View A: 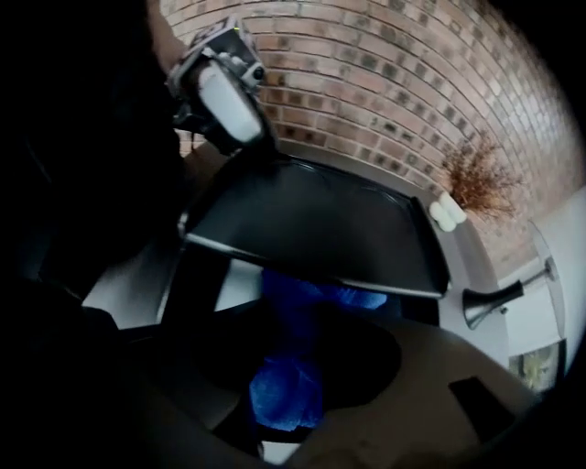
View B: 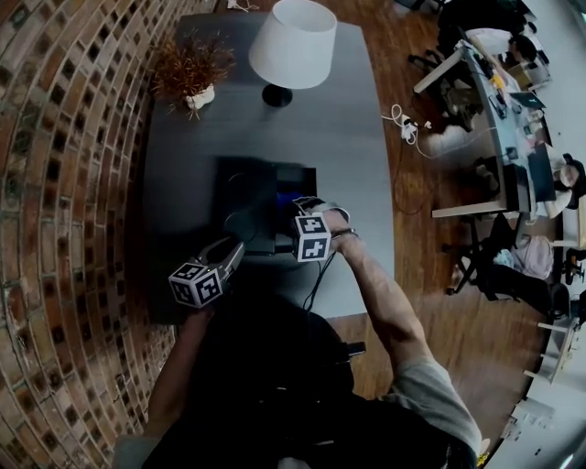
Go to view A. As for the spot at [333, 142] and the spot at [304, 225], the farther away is the spot at [333, 142].
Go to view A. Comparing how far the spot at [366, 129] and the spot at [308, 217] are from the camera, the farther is the spot at [366, 129].
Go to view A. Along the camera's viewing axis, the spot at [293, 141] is 48.6 centimetres out.
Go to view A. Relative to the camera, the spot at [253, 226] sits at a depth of 10.3 centimetres.
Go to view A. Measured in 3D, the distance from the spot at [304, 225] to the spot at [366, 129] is 51.8 centimetres.
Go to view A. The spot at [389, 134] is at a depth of 37.6 centimetres.
